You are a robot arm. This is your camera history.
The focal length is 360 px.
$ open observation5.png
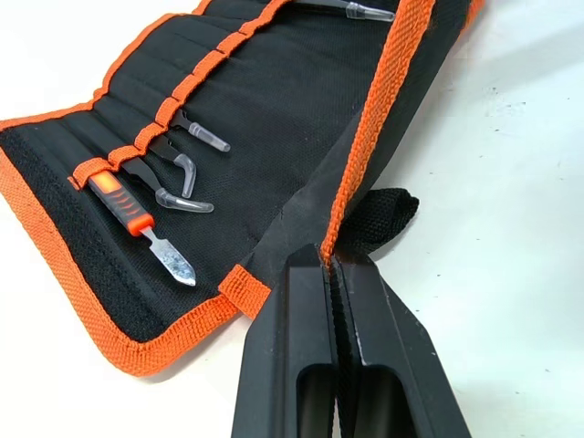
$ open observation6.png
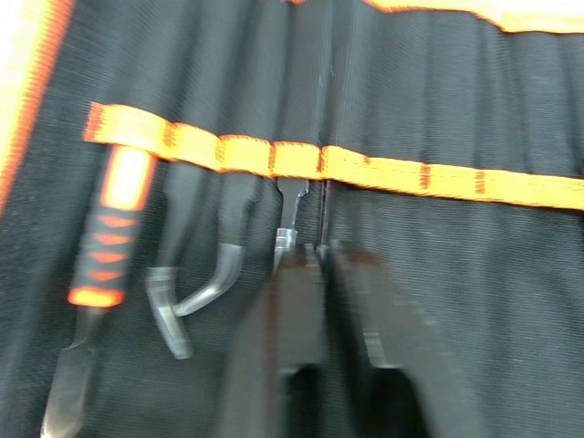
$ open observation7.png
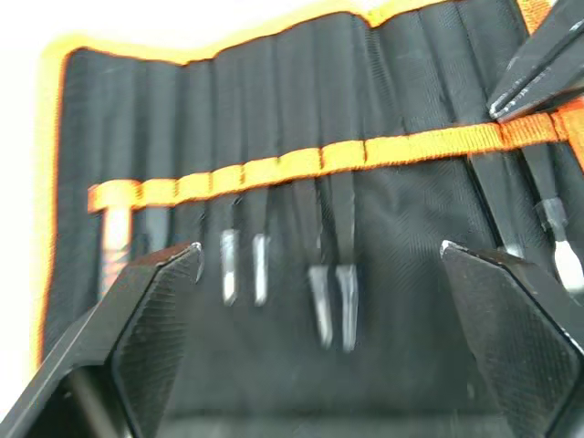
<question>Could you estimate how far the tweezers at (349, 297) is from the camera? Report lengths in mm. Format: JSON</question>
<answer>{"result_mm": 126}</answer>
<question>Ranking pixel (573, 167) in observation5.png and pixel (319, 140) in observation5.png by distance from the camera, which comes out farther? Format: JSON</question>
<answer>{"result": "pixel (319, 140) in observation5.png"}</answer>
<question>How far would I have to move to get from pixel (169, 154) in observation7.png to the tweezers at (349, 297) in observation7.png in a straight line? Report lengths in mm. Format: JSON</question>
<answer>{"result_mm": 94}</answer>
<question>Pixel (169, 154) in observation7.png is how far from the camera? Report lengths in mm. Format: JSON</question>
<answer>{"result_mm": 152}</answer>
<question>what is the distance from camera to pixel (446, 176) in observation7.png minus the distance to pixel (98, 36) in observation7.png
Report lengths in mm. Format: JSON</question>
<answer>{"result_mm": -57}</answer>
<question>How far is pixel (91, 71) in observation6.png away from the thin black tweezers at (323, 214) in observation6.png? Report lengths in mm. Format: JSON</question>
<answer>{"result_mm": 81}</answer>
